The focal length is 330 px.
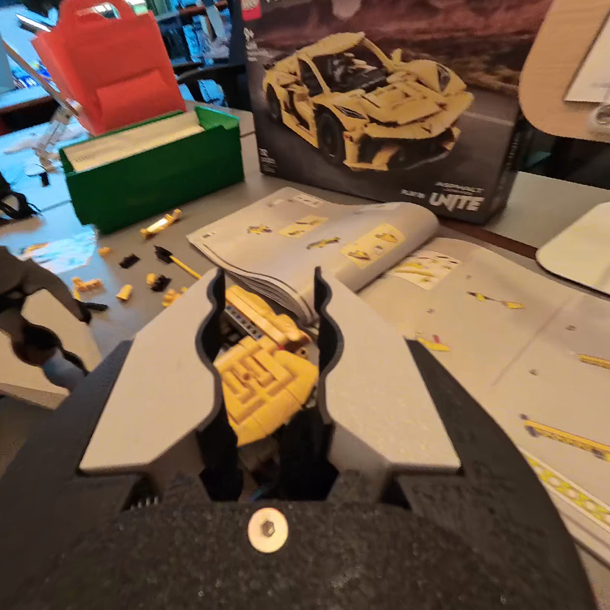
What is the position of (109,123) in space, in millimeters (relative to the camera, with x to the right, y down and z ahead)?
(-553, -507, 859)

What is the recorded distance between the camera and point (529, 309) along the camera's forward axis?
29.3 centimetres

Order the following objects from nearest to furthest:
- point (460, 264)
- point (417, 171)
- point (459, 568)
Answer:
point (459, 568) < point (460, 264) < point (417, 171)

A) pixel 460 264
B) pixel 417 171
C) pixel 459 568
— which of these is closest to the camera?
pixel 459 568

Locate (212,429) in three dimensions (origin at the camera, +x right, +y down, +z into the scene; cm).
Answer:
(-2.1, 2.7, 6.9)

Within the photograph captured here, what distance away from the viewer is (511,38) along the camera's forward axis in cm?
29.4

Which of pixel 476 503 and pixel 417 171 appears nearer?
pixel 476 503

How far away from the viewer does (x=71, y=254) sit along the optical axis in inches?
18.19

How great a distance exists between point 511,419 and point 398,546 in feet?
0.71

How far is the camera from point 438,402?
0.08m

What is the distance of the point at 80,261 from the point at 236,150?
30.6 cm

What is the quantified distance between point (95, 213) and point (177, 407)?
51.7 cm

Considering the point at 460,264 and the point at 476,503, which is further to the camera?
the point at 460,264

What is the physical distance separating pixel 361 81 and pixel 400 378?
0.42 metres

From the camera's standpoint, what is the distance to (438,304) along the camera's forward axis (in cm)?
30.0

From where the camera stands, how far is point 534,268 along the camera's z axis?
0.34 m

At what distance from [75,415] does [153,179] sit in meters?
0.51

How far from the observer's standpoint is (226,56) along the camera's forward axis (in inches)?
116.62

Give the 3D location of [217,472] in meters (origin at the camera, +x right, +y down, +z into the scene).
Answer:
(-0.057, 0.106, 0.202)

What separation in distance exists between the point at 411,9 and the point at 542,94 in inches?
6.13

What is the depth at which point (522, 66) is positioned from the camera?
299 mm

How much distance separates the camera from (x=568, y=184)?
0.44 metres
